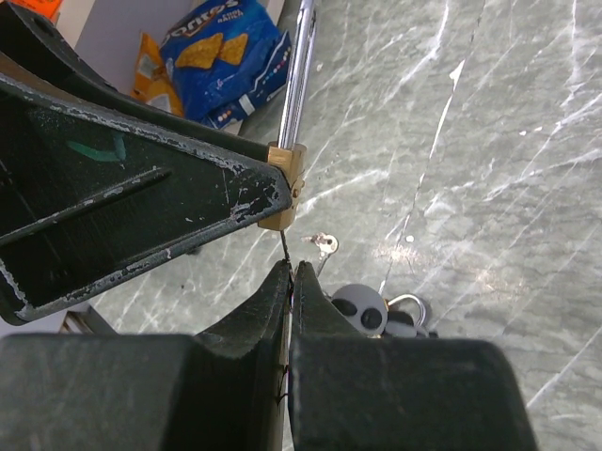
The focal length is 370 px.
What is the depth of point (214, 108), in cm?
43.9
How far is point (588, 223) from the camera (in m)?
0.248
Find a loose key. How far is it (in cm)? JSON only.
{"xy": [323, 243], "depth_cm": 37.2}
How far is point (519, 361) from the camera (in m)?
0.248
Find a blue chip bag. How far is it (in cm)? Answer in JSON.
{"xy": [221, 52], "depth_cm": 46.7}
